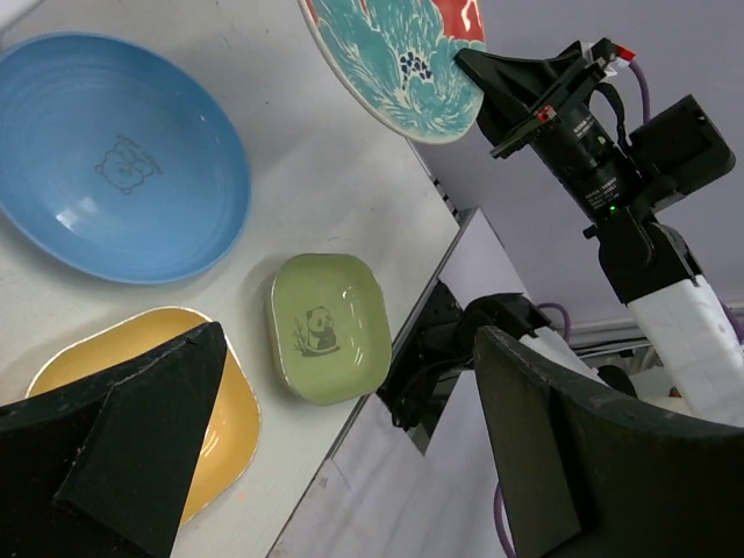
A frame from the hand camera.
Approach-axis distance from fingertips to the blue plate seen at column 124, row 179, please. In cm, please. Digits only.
20.9
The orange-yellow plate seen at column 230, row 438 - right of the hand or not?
No.
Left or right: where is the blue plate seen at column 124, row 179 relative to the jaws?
left
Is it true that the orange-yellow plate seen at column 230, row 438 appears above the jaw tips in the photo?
No.
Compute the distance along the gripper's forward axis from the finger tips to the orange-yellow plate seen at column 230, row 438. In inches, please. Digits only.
2.1
